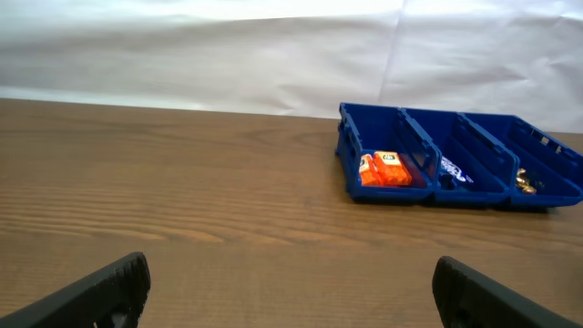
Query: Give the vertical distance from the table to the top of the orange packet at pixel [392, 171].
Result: 4.4 centimeters.
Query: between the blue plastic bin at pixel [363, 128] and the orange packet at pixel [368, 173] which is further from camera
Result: The blue plastic bin.
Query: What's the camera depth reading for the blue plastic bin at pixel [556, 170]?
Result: 39.7 centimeters.
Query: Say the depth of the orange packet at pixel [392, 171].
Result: 39.1 centimeters.
